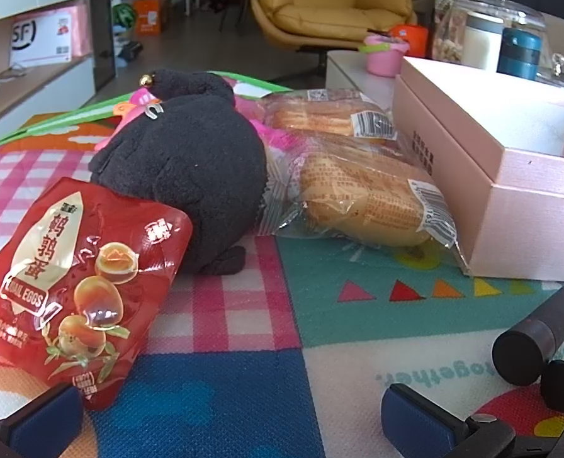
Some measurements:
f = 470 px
Operator: Locate a black plush toy with one point.
Robot: <191, 170>
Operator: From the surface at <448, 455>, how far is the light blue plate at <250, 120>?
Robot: Not in view.
Operator: red quail-egg packet visible? (Y/N)
Robot: Y.
Operator: How far apart, point to point, are the surface at <106, 139> and the surface at <345, 197>?
Robot: 20.7 centimeters.
